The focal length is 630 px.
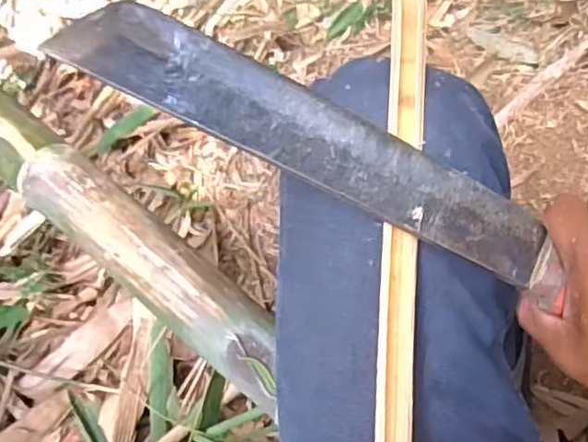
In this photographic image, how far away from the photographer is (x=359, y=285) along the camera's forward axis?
321 millimetres

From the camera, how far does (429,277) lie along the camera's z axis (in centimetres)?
31.4

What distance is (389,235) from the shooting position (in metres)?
0.304

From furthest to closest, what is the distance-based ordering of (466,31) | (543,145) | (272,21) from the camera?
1. (272,21)
2. (466,31)
3. (543,145)

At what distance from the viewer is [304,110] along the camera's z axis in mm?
310

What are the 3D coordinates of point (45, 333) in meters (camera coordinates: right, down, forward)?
(-0.387, 0.183, 1.070)

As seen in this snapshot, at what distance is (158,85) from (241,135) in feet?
0.142

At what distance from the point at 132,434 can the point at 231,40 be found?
0.956 meters

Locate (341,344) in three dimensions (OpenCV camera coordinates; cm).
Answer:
(2.6, 6.6, 32.8)

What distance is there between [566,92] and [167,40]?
0.737m

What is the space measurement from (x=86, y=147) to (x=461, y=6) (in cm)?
81.2

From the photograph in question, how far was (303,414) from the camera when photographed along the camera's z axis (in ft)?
1.157

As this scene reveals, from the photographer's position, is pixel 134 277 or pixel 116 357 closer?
pixel 134 277

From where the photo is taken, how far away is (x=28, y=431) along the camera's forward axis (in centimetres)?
88.1

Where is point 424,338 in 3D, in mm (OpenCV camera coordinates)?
(69, 62, 319)

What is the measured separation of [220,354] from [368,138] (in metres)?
0.340

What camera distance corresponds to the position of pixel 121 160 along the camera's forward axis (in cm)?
134.4

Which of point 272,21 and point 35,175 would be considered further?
point 272,21

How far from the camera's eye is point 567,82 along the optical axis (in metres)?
0.892

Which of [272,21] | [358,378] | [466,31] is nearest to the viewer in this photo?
[358,378]

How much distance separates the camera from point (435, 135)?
1.037 ft

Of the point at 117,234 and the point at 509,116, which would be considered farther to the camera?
the point at 509,116

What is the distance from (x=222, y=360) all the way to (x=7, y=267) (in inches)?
29.51
